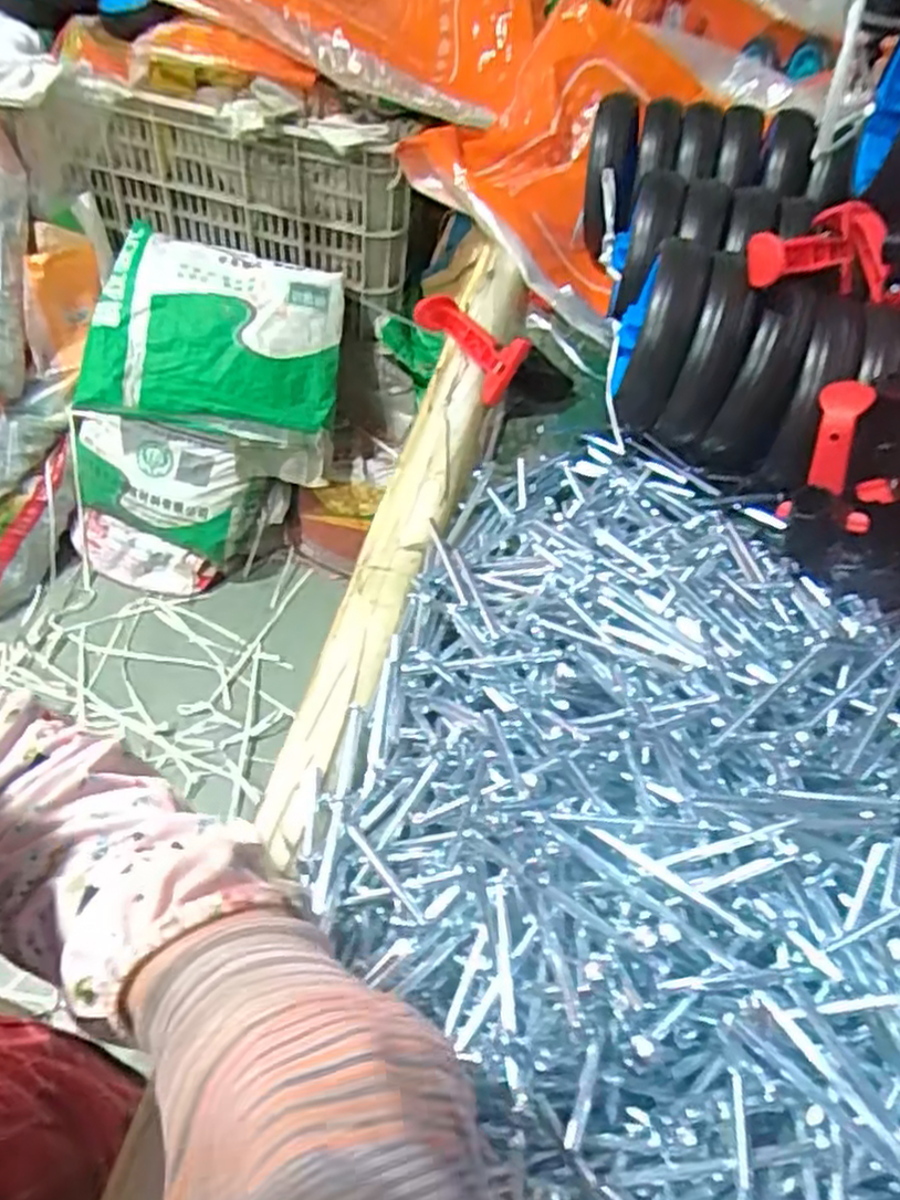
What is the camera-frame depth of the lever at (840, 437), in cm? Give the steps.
Opposite edges: (852, 380), (816, 487)
Actual size across the line of sight ≈ 7.2 cm
Size in pixels = √((852 - 816)² + (487 - 380)²) = 113 px
Focal length ≈ 830 px
Distance = focal length × actual size / size in pixels = 830 × 7.2 / 113 = 52.9 cm
